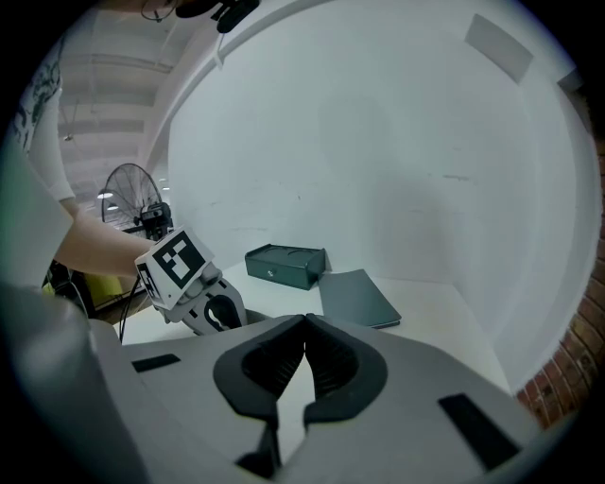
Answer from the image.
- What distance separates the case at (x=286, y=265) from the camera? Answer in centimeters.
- 40.8 centimeters.
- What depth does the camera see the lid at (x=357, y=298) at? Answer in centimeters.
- About 32.6 centimeters.
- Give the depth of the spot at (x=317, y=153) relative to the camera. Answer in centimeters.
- Maybe 42.6 centimeters.
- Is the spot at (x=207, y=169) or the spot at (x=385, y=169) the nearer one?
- Looks like the spot at (x=385, y=169).
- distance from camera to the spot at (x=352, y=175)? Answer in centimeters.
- I'd say 39.6 centimeters.
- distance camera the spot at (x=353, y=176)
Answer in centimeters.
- 39.5 centimeters, roughly.
